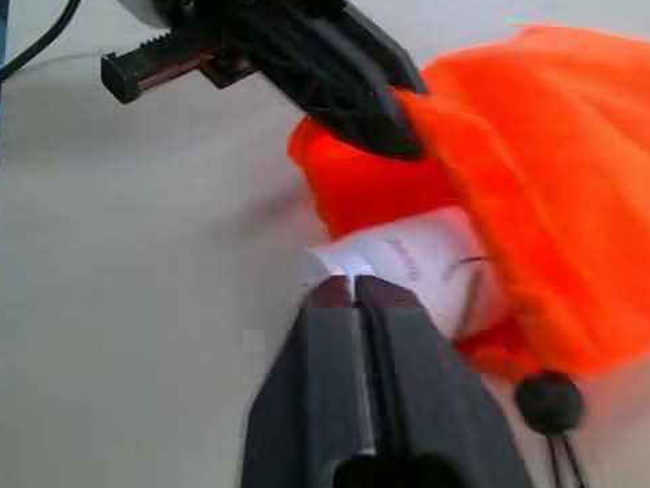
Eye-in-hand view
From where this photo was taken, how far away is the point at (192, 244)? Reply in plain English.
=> Its depth is about 0.205 m.
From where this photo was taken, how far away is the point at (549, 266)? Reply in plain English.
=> Its depth is about 0.153 m.
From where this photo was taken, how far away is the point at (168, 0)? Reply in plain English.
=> Its depth is about 0.183 m.
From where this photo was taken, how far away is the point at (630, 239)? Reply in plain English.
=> Its depth is about 0.165 m.
